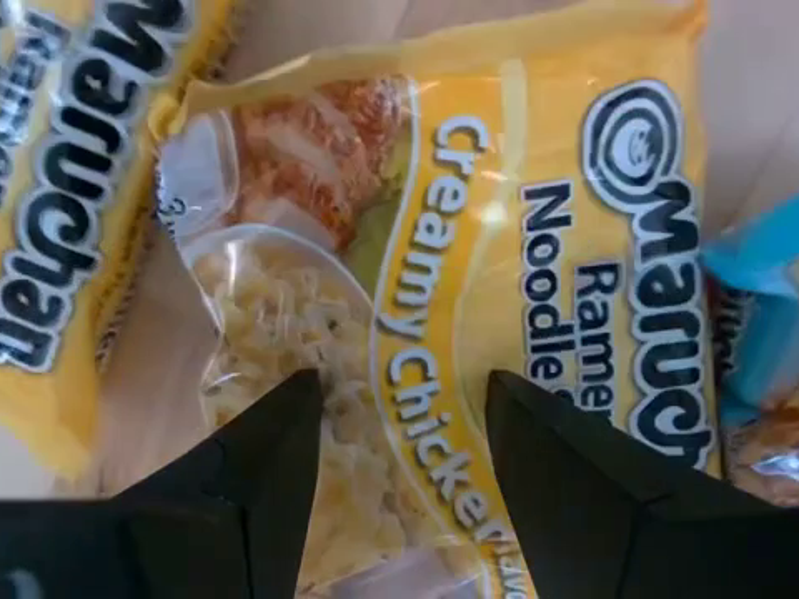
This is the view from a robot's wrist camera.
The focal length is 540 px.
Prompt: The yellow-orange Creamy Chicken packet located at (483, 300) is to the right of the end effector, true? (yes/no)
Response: Yes

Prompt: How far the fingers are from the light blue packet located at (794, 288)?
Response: 7.4 centimeters

